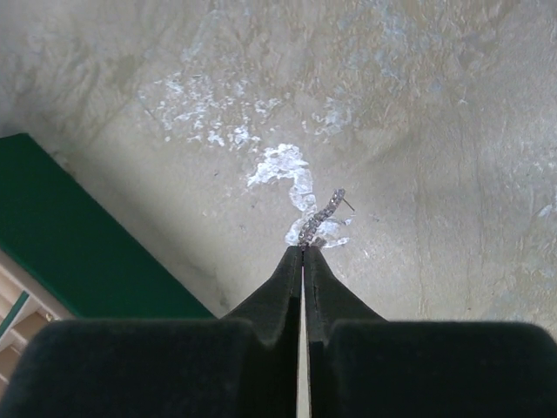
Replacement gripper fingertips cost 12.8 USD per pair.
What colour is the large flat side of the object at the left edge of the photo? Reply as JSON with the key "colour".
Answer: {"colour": "dark green"}
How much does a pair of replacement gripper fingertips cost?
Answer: 12.8 USD
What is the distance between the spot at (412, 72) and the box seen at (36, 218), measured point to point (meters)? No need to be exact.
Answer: 0.20 m
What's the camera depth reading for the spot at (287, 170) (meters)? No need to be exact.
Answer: 0.18 m
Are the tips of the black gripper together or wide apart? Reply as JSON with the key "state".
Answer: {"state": "together"}
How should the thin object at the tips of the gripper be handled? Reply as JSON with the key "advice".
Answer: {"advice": "Grip it gently but securely near one end and move slowly, as it is thin and could slip out or snag."}
